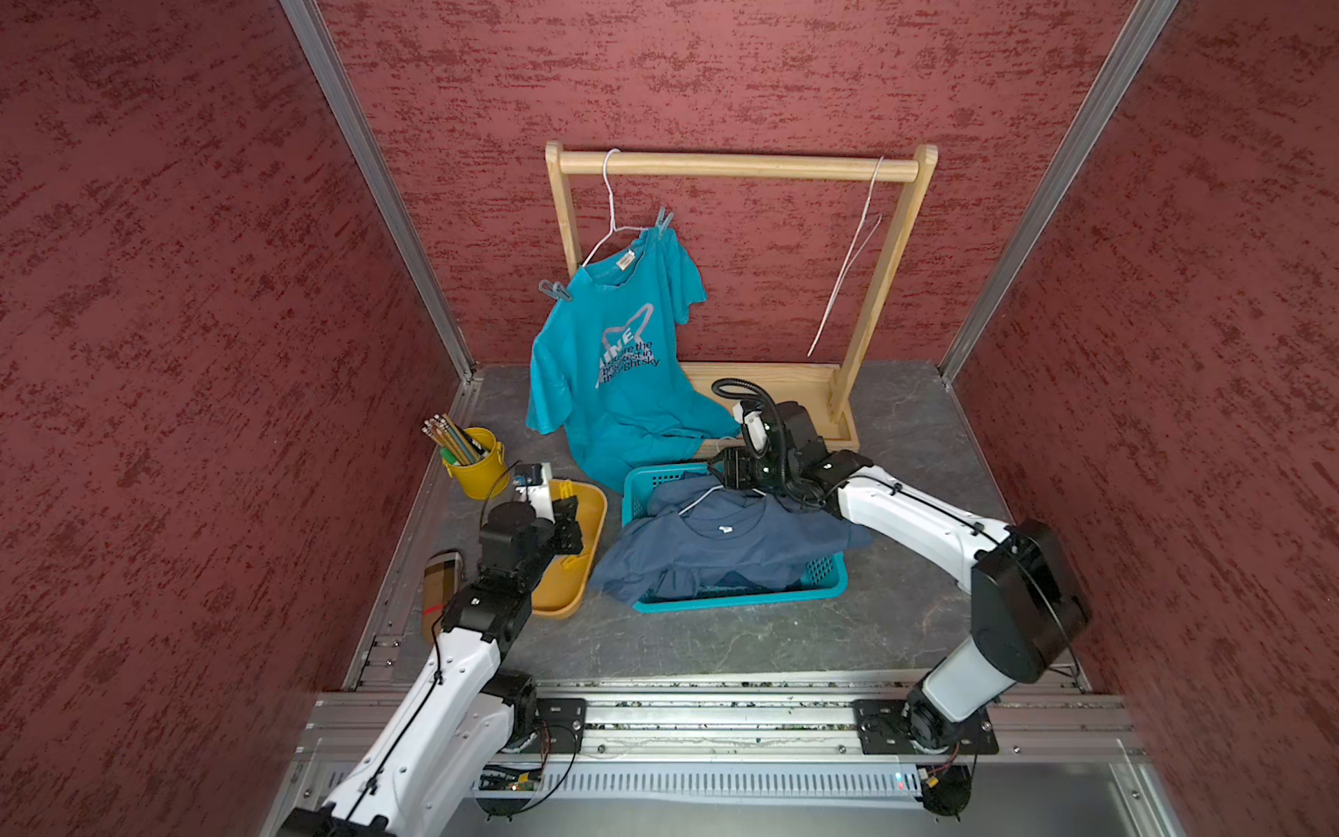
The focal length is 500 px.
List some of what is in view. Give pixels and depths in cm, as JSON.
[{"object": "teal t-shirt", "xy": [611, 368], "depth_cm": 99.3}, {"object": "coloured pencils bunch", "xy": [458, 446], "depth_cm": 92.6}, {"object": "grey clothespin on teal shoulder", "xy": [557, 290], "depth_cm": 70.9}]
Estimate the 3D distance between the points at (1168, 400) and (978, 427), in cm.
45.7
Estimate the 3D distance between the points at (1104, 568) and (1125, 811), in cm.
32.9
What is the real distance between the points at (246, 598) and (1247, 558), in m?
1.246
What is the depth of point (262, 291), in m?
0.667
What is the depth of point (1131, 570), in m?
0.761
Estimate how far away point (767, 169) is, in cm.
70.5
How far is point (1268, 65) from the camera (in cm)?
58.7
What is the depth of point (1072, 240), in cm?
88.8
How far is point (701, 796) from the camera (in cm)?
70.8
